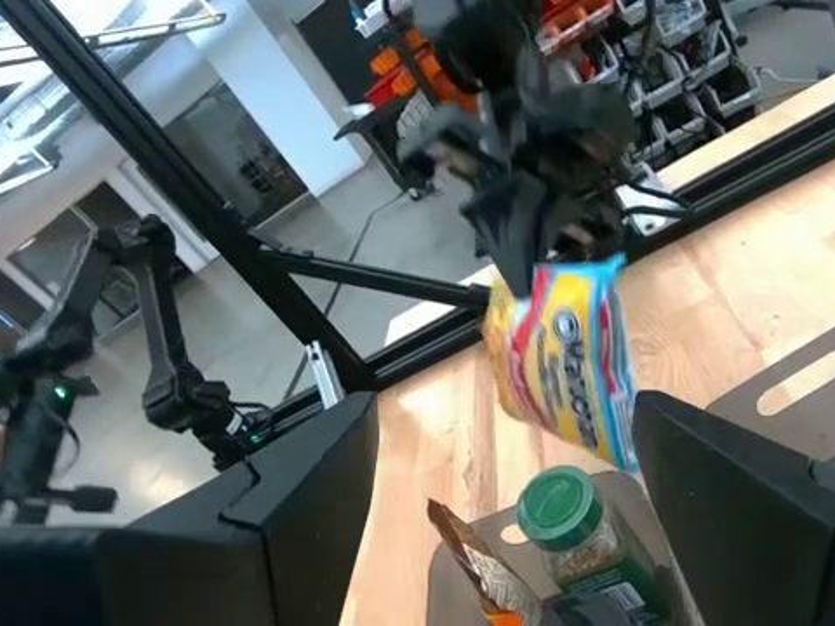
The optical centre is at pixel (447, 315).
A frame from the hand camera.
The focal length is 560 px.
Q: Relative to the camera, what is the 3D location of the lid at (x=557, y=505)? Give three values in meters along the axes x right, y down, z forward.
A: (0.055, 0.096, 0.286)
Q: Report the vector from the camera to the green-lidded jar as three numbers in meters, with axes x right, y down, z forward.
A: (0.073, 0.120, 0.281)
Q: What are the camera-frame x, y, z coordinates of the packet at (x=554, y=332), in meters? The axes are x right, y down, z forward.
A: (0.061, 0.010, 0.330)
